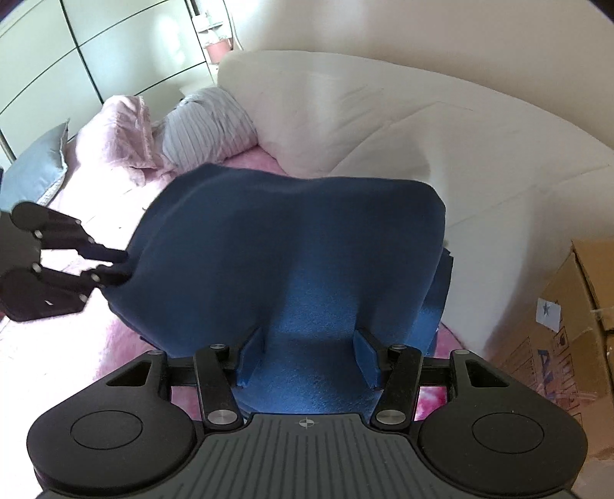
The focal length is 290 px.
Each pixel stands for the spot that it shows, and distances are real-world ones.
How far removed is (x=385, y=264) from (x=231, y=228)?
0.12 m

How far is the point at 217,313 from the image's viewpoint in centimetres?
17.7

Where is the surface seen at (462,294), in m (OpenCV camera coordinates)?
(0.183, 0.035, 0.309)

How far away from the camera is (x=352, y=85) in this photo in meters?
0.38

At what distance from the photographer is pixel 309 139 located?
0.48 meters

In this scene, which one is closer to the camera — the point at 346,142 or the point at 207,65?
the point at 346,142

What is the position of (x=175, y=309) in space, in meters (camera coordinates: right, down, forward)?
(-0.097, 0.032, 0.188)

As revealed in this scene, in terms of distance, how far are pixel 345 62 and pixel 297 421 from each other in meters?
0.57

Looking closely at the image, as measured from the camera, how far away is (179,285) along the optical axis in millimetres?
197

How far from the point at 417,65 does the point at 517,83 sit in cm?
18.7

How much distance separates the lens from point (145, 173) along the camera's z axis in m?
0.64

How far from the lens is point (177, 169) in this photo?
2.268ft

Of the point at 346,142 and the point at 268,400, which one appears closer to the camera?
the point at 268,400

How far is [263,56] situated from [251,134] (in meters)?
0.24

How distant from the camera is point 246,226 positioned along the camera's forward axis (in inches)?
8.10

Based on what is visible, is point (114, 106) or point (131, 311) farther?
point (114, 106)

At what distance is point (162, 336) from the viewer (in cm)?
18.1

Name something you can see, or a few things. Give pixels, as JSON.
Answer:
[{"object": "light blue pillow", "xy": [35, 169]}, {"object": "wardrobe doors", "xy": [77, 50]}]
